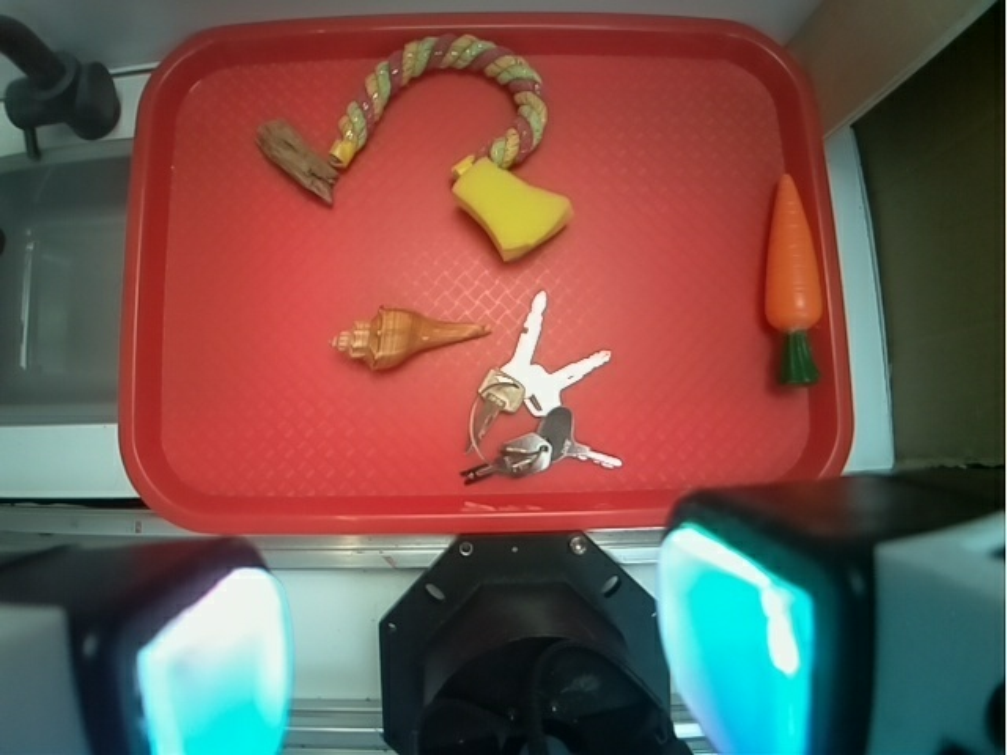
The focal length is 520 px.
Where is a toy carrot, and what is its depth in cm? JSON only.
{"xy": [793, 268], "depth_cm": 28.0}
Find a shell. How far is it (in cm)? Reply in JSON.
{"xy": [402, 338], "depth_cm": 26.9}
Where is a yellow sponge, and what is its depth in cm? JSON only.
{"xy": [513, 214], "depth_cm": 27.0}
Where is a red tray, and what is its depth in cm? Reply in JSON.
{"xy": [173, 238], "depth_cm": 29.6}
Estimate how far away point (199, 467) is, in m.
0.285
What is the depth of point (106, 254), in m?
0.295
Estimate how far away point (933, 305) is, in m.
0.270
